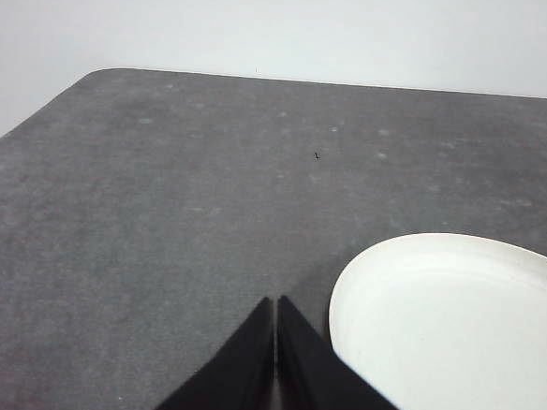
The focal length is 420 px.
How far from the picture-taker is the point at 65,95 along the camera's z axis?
594 millimetres

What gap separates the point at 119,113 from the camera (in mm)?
551

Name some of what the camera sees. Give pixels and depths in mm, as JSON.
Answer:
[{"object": "white plate", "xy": [455, 328], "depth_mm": 276}]

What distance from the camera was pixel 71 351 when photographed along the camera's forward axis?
0.243 m

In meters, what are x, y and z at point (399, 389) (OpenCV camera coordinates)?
(0.069, 0.102, 0.234)

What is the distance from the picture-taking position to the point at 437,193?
426 mm

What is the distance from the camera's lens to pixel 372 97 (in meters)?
0.672

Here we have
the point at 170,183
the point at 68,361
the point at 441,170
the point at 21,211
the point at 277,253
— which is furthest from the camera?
the point at 441,170

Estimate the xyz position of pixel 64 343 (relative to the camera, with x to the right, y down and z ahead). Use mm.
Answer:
(-121, 80, 247)

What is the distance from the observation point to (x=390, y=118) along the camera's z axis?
1.965ft

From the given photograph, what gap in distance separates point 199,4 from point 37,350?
22.47 inches

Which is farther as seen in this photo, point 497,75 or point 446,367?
point 497,75

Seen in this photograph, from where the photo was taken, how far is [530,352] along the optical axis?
263 mm

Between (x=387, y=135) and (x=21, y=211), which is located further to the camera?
(x=387, y=135)

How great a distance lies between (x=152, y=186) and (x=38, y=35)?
1.491 ft

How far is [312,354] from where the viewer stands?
88 mm

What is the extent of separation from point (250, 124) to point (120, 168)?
0.603ft
